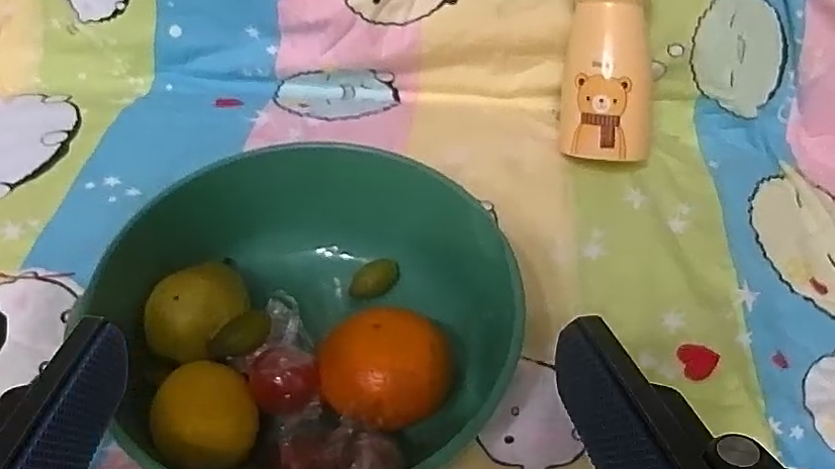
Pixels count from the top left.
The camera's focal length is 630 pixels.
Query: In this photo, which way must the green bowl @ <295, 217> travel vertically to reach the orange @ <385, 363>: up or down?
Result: down
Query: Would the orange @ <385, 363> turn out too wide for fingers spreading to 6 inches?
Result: no
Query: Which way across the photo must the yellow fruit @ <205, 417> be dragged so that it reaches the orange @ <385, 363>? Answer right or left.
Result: right
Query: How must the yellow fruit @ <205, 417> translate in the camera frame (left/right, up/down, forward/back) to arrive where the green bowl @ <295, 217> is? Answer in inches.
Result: 1.4 right, 3.3 up and 4.2 forward
